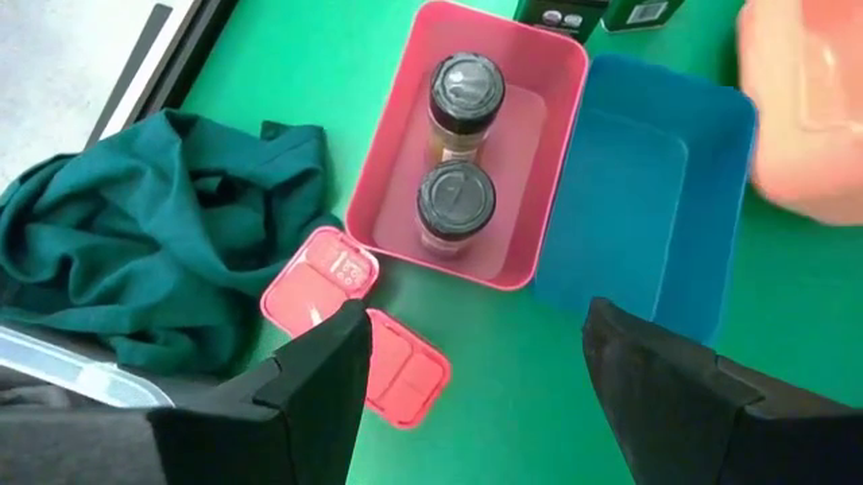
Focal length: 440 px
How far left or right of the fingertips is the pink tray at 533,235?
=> right 5.7 cm
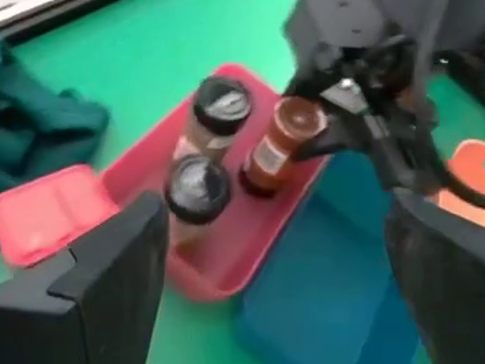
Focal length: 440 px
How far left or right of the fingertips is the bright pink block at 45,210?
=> left 12.5 cm
